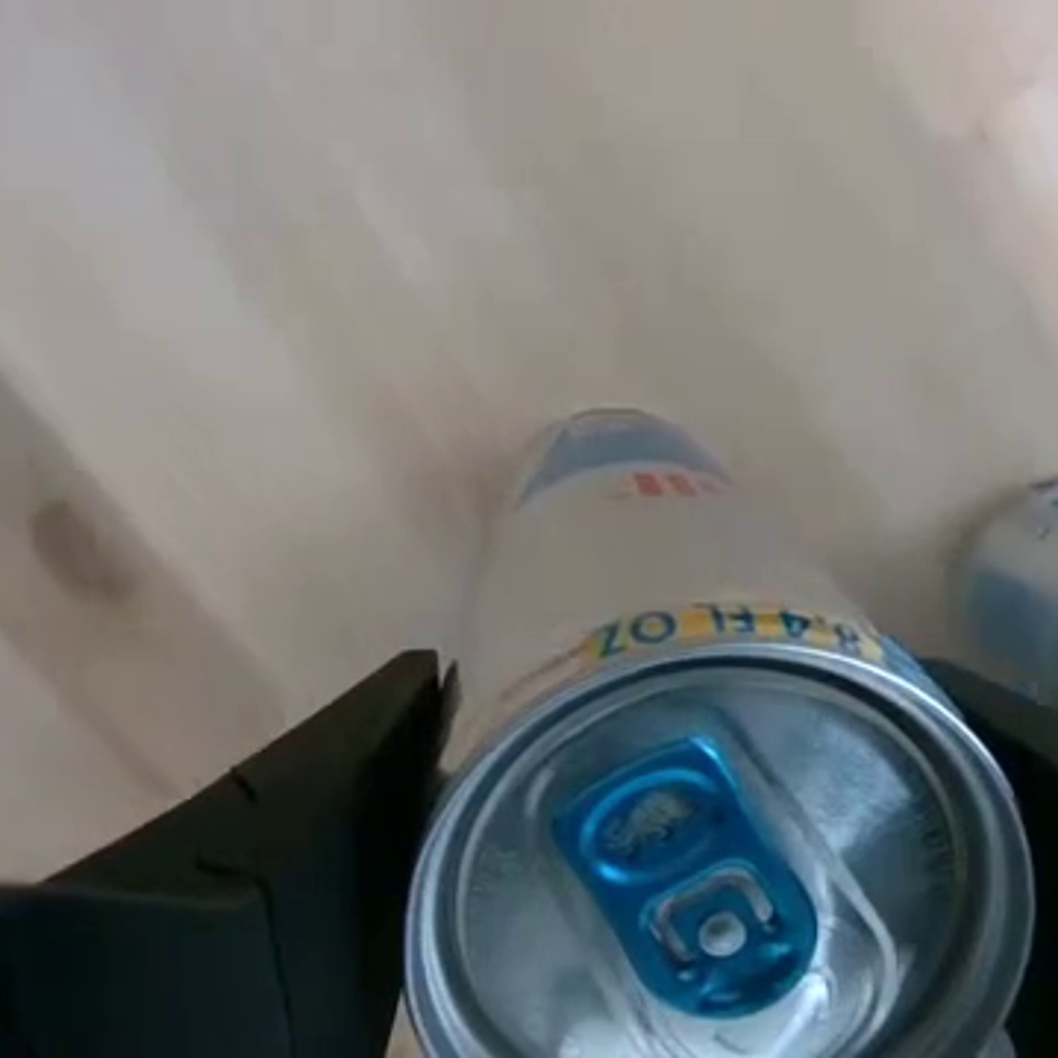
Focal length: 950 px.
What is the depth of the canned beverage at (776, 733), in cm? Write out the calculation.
Physical size ≈ 4.1 cm
Edges: (455, 735), (967, 732)
Size in the image = √((967 - 455)² + (735 - 732)²) = 512 px
Depth = focal length × physical size / size in the image = 950 × 4.1 / 512 = 7.6 cm
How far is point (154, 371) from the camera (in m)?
0.209
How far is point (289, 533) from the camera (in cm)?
21.8
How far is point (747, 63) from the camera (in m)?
0.205
